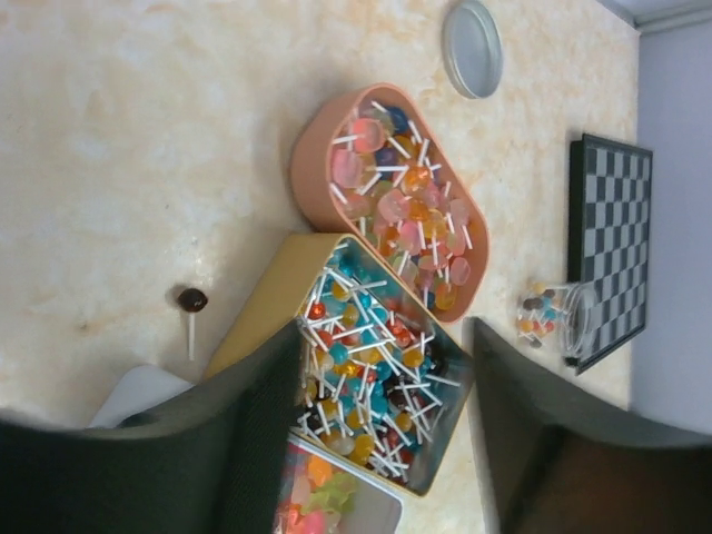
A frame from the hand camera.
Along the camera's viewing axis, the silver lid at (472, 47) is 17.3 inches out.
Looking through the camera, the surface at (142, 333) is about 10.1 inches away.
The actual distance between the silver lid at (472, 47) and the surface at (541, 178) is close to 7.5 inches.
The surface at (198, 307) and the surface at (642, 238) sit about 30.7 inches from each other.
